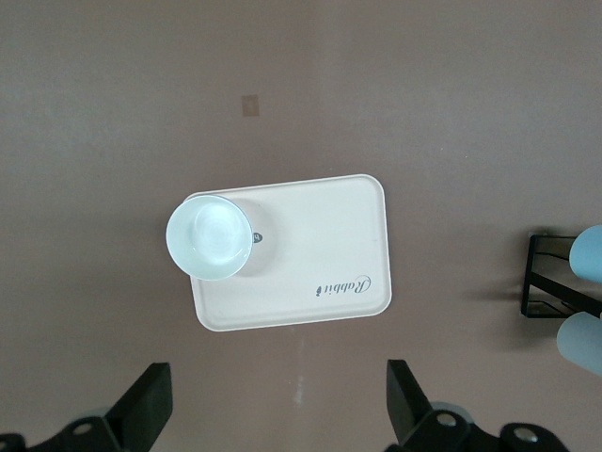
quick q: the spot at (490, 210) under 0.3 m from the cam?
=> No.
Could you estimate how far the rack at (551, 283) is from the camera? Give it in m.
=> Around 0.506 m.
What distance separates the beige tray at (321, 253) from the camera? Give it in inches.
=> Around 21.9 in.
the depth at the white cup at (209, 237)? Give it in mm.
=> Around 538 mm.
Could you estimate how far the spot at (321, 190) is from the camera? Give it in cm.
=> Around 54.1 cm.
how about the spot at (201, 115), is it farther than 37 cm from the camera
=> Yes.
